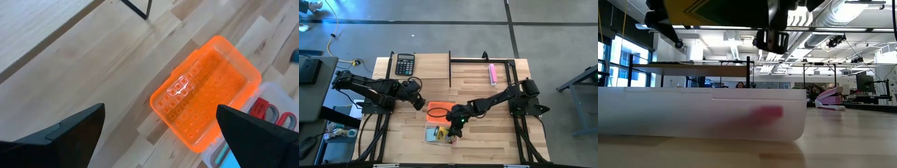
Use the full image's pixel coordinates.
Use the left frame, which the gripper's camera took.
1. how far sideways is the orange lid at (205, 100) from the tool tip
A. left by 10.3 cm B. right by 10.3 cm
B
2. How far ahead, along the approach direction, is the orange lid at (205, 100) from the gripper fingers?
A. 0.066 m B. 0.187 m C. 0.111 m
B
